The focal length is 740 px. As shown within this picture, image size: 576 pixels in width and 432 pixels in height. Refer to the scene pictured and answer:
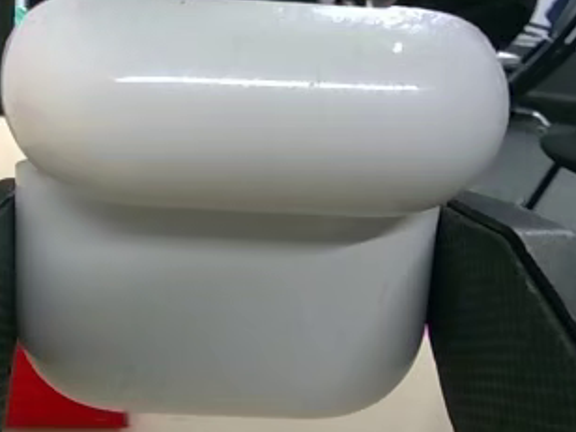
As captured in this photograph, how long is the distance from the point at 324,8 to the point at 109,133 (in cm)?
2.8

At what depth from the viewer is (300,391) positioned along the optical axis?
0.290 feet

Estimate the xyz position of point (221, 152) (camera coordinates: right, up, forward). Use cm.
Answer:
(-0.7, 0.6, 7.3)

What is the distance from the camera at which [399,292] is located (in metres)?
0.09

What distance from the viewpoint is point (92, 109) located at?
0.230ft

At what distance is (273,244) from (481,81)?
0.03 m

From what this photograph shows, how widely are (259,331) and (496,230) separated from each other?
0.092ft

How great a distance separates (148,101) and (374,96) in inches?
0.89

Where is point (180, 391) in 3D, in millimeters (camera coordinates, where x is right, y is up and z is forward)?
(-13, -21, 87)

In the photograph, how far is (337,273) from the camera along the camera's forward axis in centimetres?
8.5

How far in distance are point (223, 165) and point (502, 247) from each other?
1.19 inches

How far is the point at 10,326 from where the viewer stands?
3.30 inches

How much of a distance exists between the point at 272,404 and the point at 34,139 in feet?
0.14

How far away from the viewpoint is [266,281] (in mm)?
84

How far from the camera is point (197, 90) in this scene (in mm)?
72

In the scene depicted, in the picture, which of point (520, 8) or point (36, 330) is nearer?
point (36, 330)

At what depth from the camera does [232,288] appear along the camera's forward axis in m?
0.08

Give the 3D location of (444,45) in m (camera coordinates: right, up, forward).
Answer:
(0.016, 0.018, 0.080)

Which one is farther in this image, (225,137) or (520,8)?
(520,8)

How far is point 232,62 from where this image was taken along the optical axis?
73mm
